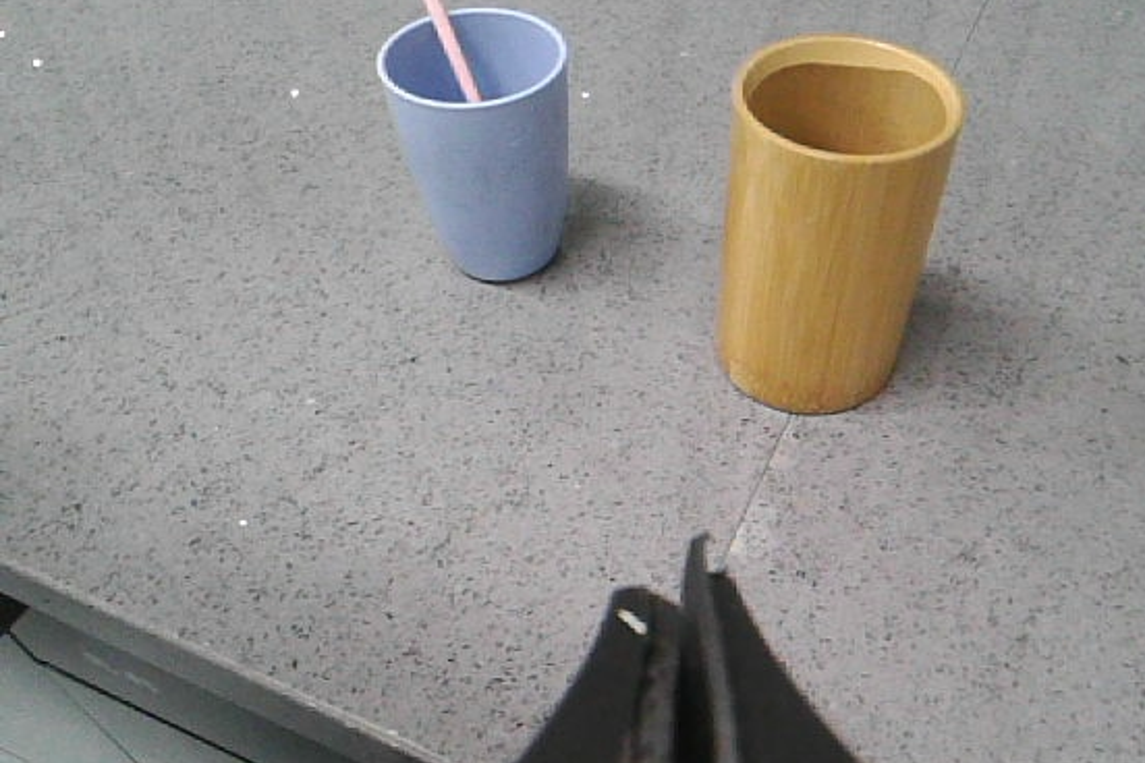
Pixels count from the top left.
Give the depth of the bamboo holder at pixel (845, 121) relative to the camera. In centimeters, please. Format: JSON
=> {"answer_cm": 40.7}
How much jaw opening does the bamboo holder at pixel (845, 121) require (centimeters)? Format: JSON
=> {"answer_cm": 7.6}
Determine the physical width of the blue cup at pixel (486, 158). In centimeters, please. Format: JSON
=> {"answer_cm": 6.9}
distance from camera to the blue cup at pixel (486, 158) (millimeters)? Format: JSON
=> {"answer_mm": 422}
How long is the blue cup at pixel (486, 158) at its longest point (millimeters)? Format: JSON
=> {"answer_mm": 118}
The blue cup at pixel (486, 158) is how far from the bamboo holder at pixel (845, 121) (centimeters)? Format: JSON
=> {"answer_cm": 14.6}
